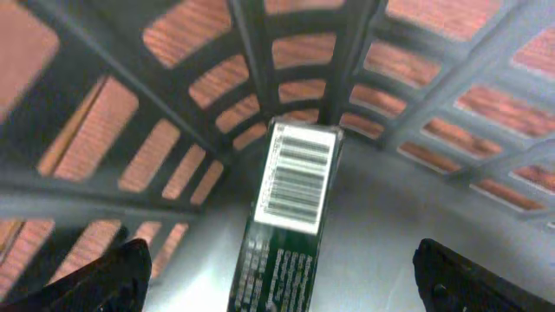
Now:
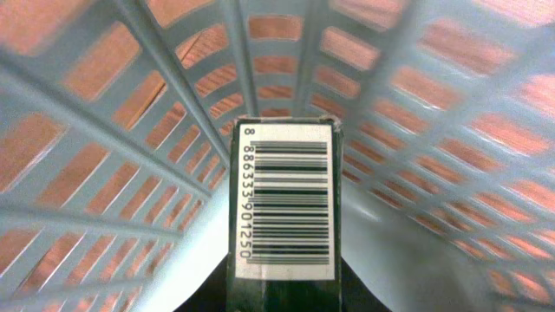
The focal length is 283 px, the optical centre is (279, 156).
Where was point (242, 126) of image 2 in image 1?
moved
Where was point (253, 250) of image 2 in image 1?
moved
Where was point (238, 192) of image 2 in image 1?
moved
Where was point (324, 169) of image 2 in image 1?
moved
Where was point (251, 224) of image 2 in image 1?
moved
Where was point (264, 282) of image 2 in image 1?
moved
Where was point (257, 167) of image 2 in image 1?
moved
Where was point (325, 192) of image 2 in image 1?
moved
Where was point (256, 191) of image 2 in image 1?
moved
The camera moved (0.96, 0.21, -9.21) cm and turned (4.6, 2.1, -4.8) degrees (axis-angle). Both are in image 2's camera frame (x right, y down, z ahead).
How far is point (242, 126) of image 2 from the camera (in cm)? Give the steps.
Same point in image 1: it moved, so can't triangulate
Estimated depth ≈ 6.3 cm
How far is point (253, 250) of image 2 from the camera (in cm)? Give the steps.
Same point in image 1: it moved, so can't triangulate
Estimated depth ≈ 5.9 cm
